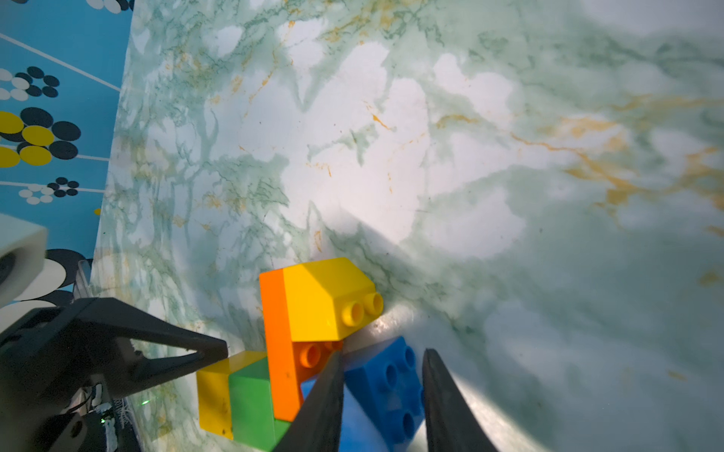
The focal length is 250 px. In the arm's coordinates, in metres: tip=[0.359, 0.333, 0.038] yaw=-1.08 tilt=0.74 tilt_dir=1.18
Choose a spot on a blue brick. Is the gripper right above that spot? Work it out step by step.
Blue brick: pixel (387, 380)
Where the gripper would land: (377, 365)
Error right in the image ≈ 0.003 m
Error up in the image ≈ -0.005 m
Image right, in the arm's axes = (cos(yaw), sin(yaw)) = (cos(-1.08), sin(-1.08)) = (0.471, -0.882)
Image up, in the arm's axes = (-sin(yaw), cos(yaw)) = (0.882, 0.471)
Move = error right × image right + error up × image up = 0.003 × (0.471, -0.882) + (-0.005) × (0.882, 0.471) = (-0.003, -0.005) m
Goal = tip + move = (0.359, 0.333) + (-0.003, -0.005) = (0.356, 0.328) m
Length of the move = √((-0.003)² + (-0.005)²) = 0.006 m
Lined up (within 0.02 m)? 0.006 < 0.02, so yes
